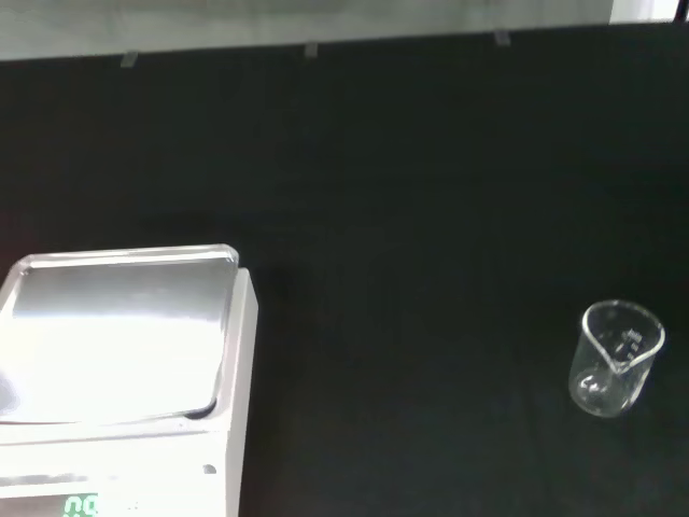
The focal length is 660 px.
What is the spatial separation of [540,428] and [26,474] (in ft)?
1.185

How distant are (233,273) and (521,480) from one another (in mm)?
266

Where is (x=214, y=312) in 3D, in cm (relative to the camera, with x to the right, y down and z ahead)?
(-10.0, 4.0, 49.8)

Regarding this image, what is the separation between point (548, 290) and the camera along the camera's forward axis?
1.952 ft

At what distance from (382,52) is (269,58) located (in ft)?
0.524

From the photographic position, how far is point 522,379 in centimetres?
52.9

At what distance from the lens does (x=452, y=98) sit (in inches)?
32.85

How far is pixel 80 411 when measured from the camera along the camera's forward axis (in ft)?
1.453

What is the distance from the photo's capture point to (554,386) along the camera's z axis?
20.62 inches

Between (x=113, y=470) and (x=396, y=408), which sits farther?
(x=396, y=408)

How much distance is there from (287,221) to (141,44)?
49.3cm

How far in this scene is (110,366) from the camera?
468 mm

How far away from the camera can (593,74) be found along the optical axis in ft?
2.799

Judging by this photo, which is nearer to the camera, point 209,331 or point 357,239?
point 209,331

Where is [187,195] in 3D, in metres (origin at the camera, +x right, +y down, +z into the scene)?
(-0.175, -0.071, 0.724)

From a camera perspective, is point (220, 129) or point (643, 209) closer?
point (643, 209)

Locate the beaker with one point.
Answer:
(616, 359)

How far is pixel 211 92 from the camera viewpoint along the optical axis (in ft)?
2.881
